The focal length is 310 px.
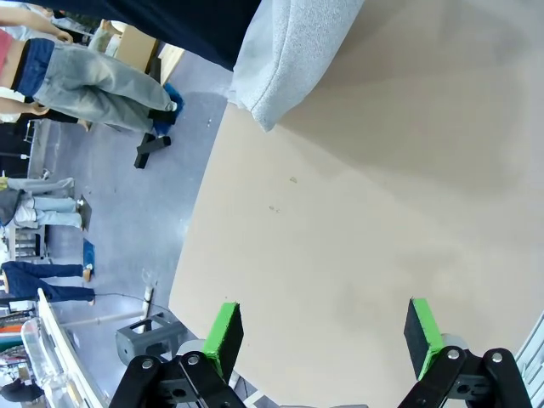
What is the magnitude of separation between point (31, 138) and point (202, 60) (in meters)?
3.838

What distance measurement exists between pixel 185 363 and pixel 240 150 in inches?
17.38

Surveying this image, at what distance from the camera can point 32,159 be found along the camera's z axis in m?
3.721

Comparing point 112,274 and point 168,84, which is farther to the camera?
point 112,274

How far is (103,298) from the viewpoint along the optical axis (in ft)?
8.609

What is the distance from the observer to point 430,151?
337 millimetres

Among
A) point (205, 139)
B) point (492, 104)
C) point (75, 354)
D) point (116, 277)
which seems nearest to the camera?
point (492, 104)

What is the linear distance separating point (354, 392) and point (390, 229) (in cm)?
24.7

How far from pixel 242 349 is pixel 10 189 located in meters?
2.982

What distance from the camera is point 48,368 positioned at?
3.877ft

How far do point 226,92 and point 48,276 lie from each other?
2360 mm

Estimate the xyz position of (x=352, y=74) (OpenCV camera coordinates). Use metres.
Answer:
(0.113, -0.188, 0.394)

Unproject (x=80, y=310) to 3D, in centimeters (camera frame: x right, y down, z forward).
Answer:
(-229.6, 123.2, 304.4)

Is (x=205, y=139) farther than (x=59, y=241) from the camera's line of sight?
No

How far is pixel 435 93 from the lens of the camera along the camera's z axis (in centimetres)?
33.0

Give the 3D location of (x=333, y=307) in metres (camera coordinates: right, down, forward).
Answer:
(0.087, 0.139, 0.410)

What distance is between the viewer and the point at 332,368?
40.6cm

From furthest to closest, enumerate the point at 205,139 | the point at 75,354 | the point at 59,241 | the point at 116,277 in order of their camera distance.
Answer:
the point at 59,241
the point at 116,277
the point at 205,139
the point at 75,354

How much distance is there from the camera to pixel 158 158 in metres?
2.075

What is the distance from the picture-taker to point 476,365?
7.8 cm

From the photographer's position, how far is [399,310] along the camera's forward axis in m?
0.355

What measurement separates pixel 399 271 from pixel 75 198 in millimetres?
3593
